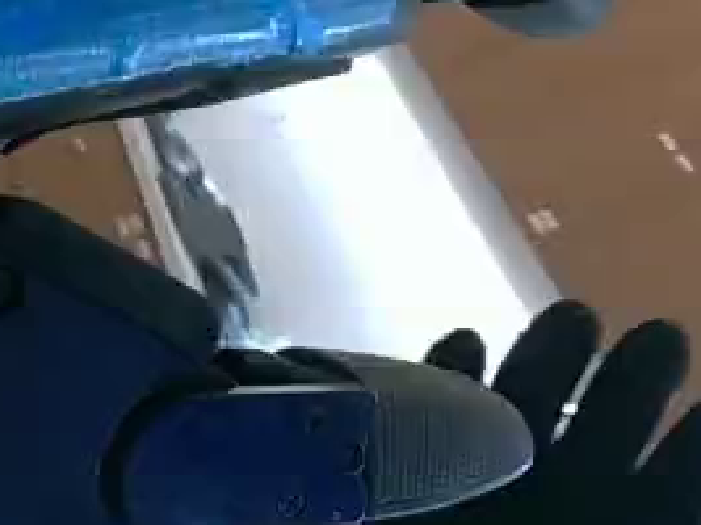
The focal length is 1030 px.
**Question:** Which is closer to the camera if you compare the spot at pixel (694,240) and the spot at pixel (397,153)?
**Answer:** The spot at pixel (694,240)

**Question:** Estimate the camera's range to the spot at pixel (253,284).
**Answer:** 2.20 meters

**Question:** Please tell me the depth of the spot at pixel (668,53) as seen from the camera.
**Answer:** 2.23 meters

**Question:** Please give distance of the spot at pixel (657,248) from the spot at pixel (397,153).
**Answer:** 0.65 meters

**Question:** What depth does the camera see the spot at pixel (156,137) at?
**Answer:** 2.43 meters

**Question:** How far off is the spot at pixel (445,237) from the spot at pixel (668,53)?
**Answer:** 0.65 meters

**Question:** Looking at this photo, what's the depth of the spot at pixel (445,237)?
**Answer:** 2.19 meters

